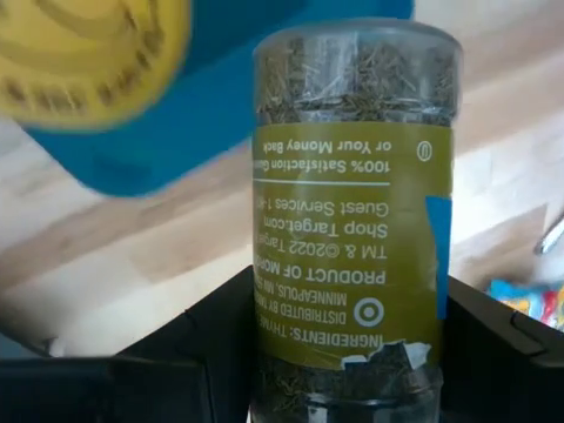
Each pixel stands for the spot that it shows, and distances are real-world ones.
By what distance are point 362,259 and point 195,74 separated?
145mm

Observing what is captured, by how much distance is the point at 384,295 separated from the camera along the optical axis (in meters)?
0.068

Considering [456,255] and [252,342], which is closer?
[252,342]

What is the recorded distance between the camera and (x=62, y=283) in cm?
24.0

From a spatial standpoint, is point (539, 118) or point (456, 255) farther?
point (456, 255)

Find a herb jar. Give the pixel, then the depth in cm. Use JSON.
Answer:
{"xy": [349, 212], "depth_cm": 6.7}

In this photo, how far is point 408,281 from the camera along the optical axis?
0.225 feet

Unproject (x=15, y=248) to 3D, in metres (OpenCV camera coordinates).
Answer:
(-0.147, 0.020, 0.217)

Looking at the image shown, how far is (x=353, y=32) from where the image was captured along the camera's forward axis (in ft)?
0.212

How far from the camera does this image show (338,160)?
2.62 inches

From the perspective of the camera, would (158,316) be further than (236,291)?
Yes

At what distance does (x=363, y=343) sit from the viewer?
6.8 centimetres

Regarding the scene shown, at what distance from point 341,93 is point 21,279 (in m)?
0.240

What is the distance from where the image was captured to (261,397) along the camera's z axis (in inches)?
3.10

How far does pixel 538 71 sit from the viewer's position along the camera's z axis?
0.223 metres

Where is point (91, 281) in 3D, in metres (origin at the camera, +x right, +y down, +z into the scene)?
(-0.119, 0.044, 0.244)

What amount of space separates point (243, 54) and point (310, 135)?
0.130m

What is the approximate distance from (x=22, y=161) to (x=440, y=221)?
0.644ft
